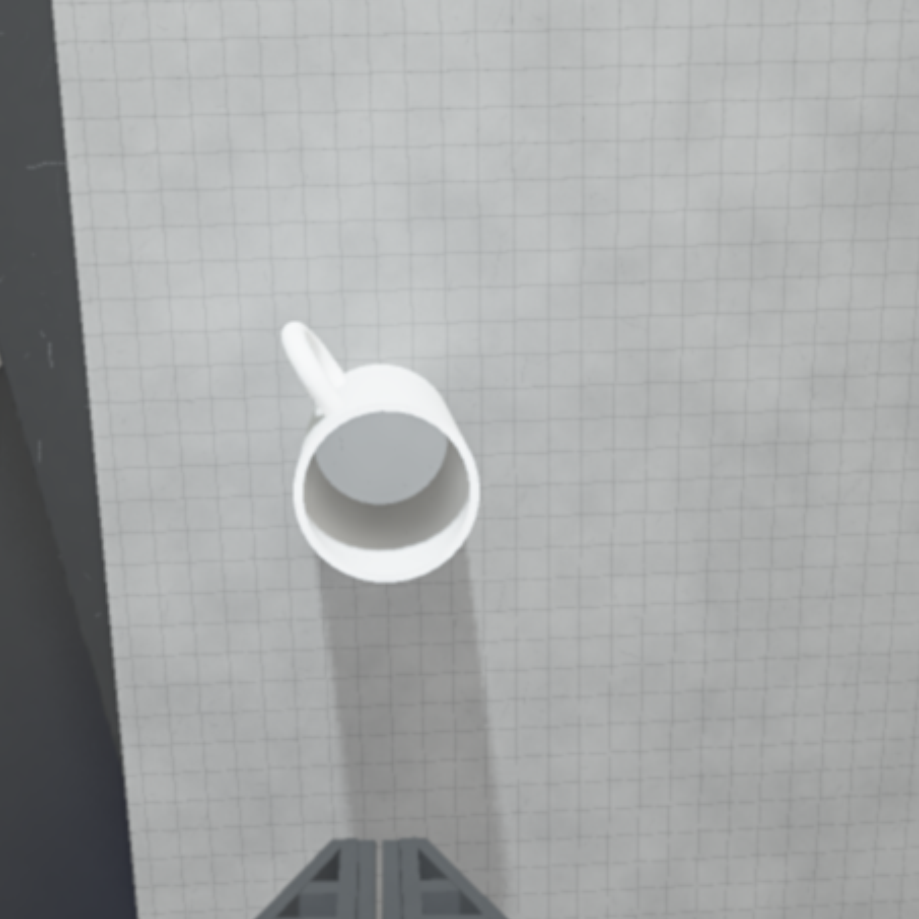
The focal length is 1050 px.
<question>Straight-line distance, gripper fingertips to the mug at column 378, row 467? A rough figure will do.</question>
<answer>37 cm</answer>
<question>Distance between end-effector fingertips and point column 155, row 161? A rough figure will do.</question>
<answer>40 cm</answer>
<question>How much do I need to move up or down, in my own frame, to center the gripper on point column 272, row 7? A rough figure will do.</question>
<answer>up by 19 cm</answer>
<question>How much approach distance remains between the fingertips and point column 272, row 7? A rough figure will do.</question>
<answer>37 cm</answer>
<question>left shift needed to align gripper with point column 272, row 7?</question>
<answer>yes</answer>
